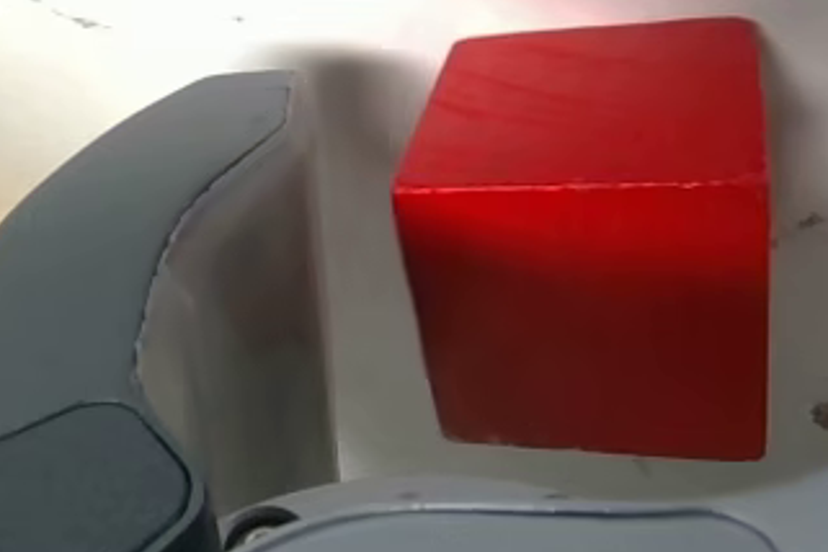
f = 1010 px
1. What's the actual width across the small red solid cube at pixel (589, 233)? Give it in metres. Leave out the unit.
0.038
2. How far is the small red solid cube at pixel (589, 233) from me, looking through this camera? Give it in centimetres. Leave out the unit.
10.6
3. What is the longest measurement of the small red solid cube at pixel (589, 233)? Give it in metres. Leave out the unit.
0.054
